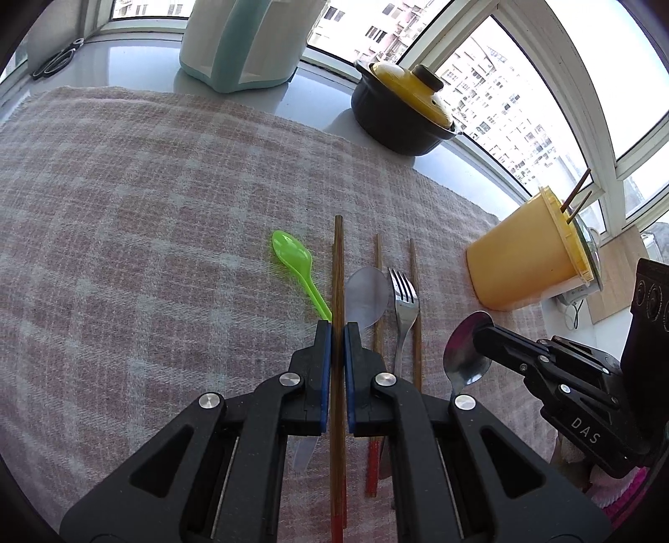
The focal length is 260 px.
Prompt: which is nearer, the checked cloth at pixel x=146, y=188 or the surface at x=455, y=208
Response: the checked cloth at pixel x=146, y=188

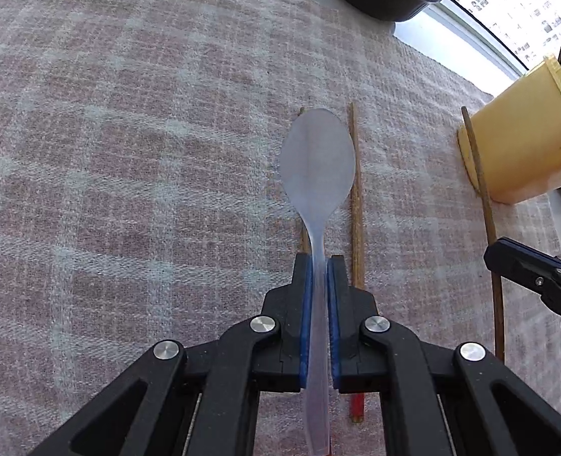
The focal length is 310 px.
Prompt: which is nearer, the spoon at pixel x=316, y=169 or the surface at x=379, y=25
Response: the spoon at pixel x=316, y=169

